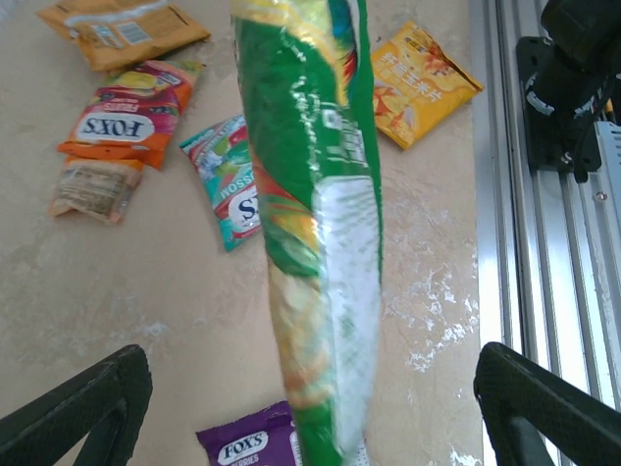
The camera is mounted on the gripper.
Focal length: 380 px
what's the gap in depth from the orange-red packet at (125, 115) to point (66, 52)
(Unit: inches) 4.0 inches
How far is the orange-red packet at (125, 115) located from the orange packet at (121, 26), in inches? 5.7 inches
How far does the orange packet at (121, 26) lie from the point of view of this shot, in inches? 19.5 inches
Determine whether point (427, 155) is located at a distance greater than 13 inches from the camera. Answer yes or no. yes
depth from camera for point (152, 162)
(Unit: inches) 17.4 inches
